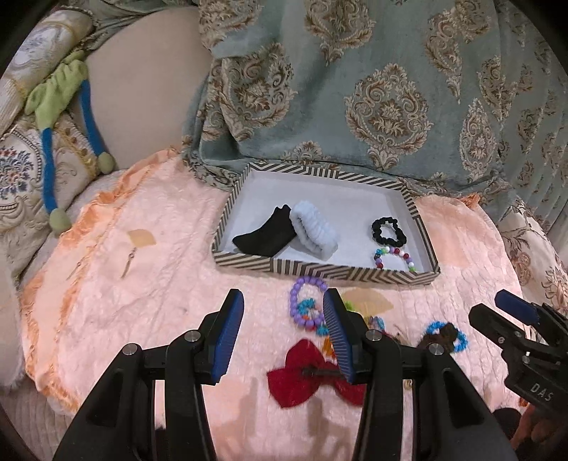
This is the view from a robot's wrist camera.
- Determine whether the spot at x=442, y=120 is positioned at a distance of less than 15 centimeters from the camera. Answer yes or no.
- No
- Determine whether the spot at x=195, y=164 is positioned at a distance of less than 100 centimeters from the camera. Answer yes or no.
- Yes
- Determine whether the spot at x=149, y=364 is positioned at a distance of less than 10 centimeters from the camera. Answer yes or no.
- Yes
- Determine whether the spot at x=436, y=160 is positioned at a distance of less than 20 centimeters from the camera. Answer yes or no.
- No
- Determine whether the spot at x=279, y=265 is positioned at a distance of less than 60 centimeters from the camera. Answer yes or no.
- Yes
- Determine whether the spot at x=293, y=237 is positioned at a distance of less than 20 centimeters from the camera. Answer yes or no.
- No
